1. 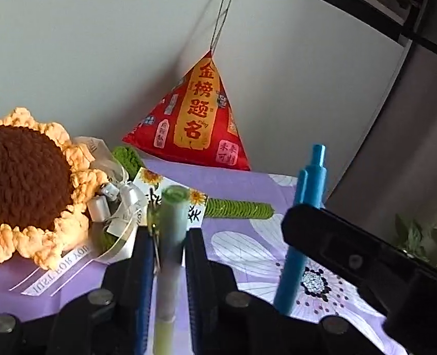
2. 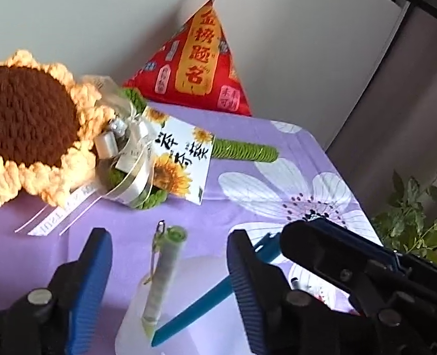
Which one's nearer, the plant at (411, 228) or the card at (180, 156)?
the card
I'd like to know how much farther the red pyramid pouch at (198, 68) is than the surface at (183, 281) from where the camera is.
0.343 meters
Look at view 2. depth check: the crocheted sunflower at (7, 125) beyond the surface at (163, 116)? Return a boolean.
false
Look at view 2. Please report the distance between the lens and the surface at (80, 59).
0.540 meters
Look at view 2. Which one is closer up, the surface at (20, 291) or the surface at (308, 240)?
the surface at (308, 240)
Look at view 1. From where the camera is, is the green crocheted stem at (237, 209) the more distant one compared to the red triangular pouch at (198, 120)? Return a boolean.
false
